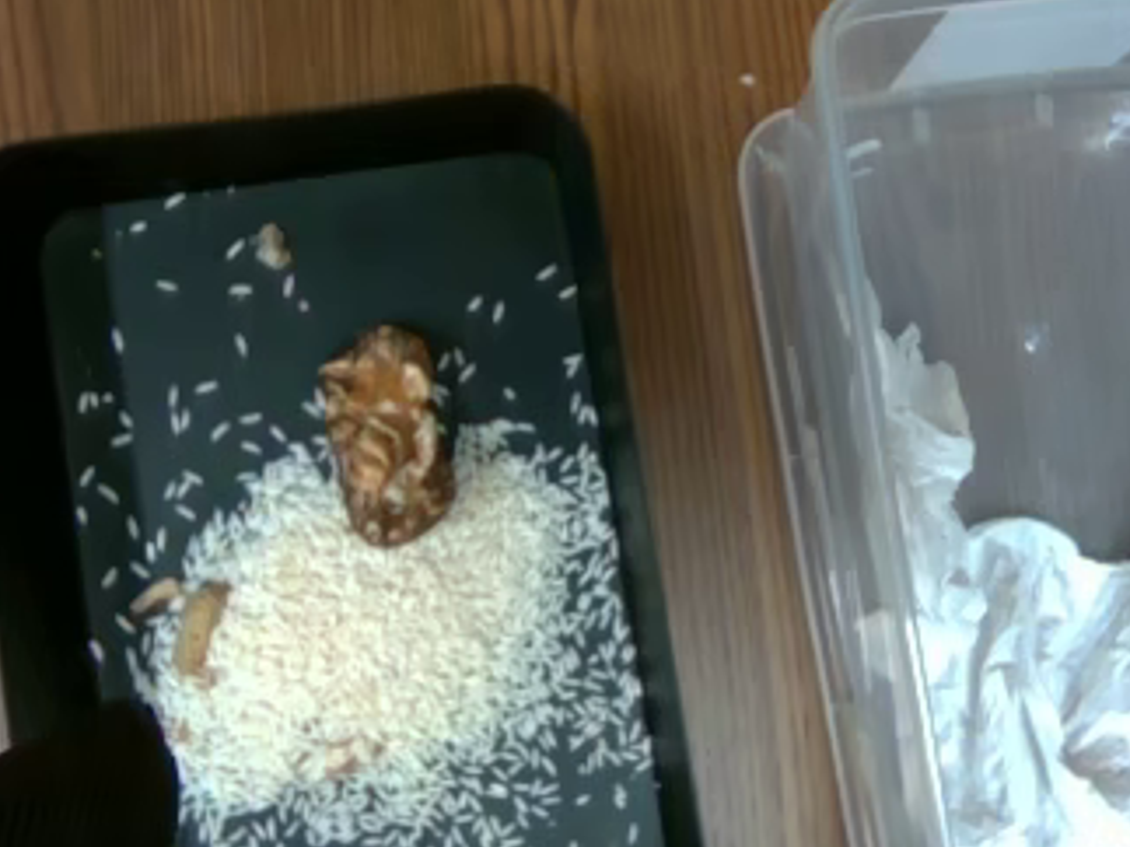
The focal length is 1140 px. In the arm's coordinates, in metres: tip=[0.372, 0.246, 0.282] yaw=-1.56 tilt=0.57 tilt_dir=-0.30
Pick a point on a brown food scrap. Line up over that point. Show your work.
Brown food scrap: pixel (379, 379)
Where the gripper would land: (553, 533)
Offset right in the picture: about -0.055 m
Offset up in the picture: about 0.050 m
Picture right, in the arm's axes = (cos(yaw), sin(yaw)) = (cos(-1.56), sin(-1.56)) = (0.011, -1.000)
Picture up, in the arm's axes = (-sin(yaw), cos(yaw)) = (1.000, 0.011)
Move = offset right * picture right + offset up * picture up = -0.055 * (0.011, -1.000) + 0.050 * (1.000, 0.011) = (0.049, 0.056) m
Target = tip + move = (0.372, 0.246) + (0.049, 0.056) = (0.421, 0.302) m
Distance to move = sqrt(0.049^2 + 0.056^2) = 0.074 m
Lined up to begin with (within 0.02 m)? 0.074 >= 0.02, so no
